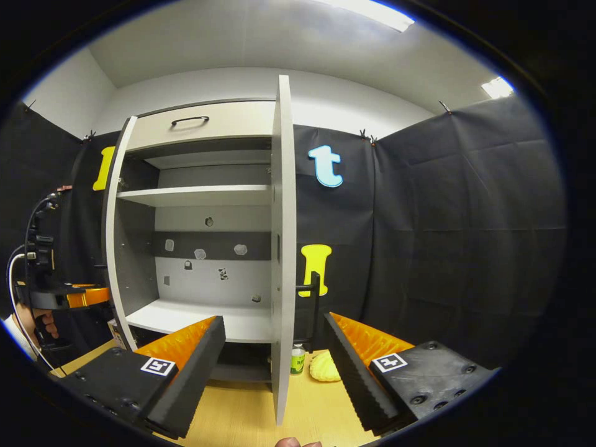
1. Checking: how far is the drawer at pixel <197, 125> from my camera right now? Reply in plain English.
The camera sees the drawer at pixel <197, 125> at a depth of 16.8 in.
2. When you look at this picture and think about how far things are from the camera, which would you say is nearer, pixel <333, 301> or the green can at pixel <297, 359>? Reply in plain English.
Weighing pixel <333, 301> against the green can at pixel <297, 359> for camera distance, the nearer is the green can at pixel <297, 359>.
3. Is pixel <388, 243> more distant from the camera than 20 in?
Yes
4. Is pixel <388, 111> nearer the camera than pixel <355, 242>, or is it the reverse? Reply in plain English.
Looking at pixel <388, 111> and pixel <355, 242>, the camera sits closer to pixel <355, 242>.
